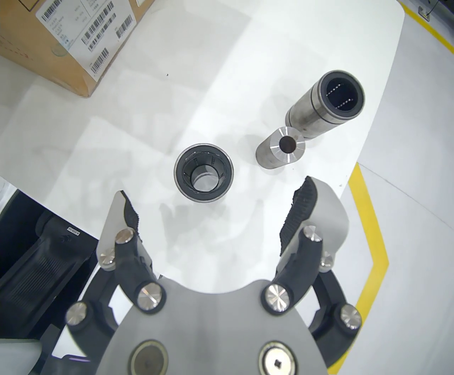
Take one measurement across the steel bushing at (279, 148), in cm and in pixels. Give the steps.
Real span ≈ 3.4 cm
Endpoints: (272, 133), (287, 164)
Span in the image = √((287 − 272)² + (164 − 133)²) = 34 px
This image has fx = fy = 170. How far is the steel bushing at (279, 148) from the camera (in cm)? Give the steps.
Distance from the camera = focal length × real span / span in the image = 170 × 3.4 / 34 = 17.0 cm
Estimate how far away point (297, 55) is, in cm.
23.0
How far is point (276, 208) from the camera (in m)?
0.21
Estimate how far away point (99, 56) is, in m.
0.19
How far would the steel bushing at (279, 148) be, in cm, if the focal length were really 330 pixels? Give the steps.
Distance from the camera = focal length × real span / span in the image = 330 × 3.4 / 34 = 33.0 cm
